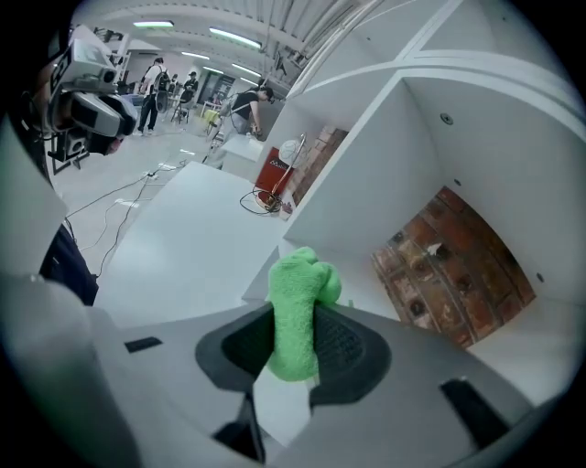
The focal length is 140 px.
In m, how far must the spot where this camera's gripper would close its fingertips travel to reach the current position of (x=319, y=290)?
0.028

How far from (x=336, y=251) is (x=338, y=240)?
0.029m

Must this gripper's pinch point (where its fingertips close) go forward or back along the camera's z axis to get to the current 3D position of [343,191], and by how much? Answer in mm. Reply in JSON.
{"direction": "forward", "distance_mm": 44}

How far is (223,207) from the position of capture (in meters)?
0.551

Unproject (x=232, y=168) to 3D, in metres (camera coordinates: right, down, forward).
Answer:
(-0.643, -0.653, 1.245)

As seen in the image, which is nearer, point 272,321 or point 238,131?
point 272,321

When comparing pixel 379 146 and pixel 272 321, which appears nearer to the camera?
pixel 272 321

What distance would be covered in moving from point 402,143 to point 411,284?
12.13 inches

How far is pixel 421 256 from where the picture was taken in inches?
10.13

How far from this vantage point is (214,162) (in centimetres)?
226.5

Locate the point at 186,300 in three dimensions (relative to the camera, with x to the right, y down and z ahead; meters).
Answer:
(-0.260, 0.158, 0.258)

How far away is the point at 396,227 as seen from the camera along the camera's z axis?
238 millimetres

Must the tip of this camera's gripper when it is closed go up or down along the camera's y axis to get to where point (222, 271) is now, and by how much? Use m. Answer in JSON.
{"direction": "down", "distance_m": 0.055}

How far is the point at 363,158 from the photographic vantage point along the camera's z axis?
0.406 feet

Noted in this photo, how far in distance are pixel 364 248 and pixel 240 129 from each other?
242.4 cm

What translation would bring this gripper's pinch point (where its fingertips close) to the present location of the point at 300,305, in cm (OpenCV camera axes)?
(1.0, -0.1, -1.4)

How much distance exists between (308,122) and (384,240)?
28.54 inches

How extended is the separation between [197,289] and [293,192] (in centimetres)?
82.2

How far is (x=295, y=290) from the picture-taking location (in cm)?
9.3

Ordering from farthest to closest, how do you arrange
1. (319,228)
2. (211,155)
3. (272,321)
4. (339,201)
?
1. (211,155)
2. (319,228)
3. (339,201)
4. (272,321)

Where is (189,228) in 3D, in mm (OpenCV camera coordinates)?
(-350, -15, 392)

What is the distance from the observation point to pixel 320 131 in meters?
0.671

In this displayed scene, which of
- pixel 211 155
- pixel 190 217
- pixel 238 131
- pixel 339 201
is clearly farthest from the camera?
pixel 211 155

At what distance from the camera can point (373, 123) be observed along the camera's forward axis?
99mm

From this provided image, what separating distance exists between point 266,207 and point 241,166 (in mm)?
859

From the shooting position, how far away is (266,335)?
84mm

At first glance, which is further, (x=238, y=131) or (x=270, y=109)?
(x=270, y=109)
